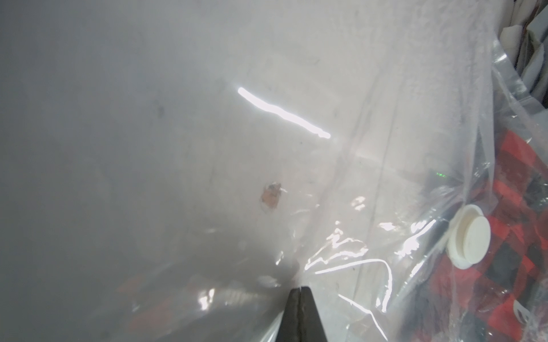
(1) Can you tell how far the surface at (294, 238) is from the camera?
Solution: Roughly 0.097 m.
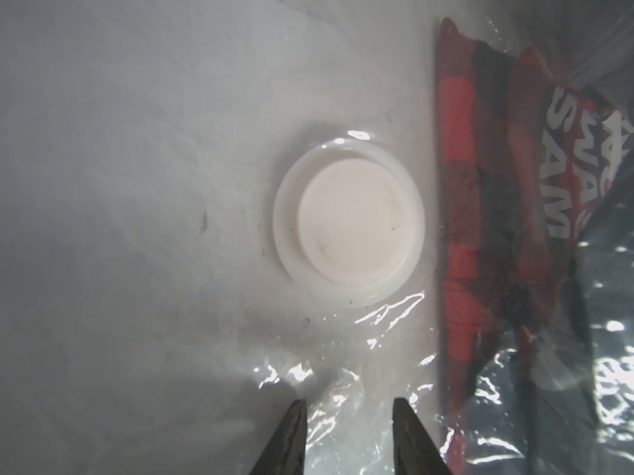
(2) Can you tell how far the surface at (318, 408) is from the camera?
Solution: Roughly 0.097 m.
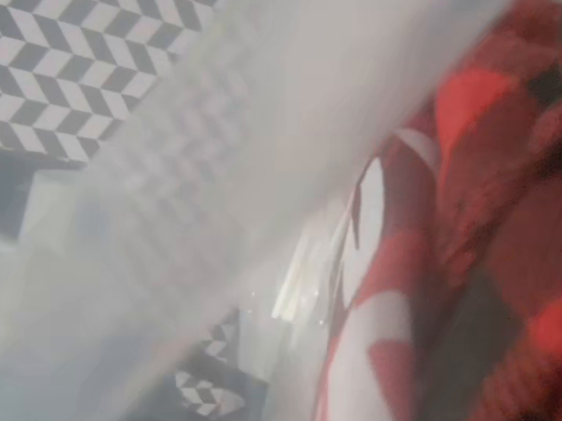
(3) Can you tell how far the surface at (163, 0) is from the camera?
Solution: Roughly 0.528 m.
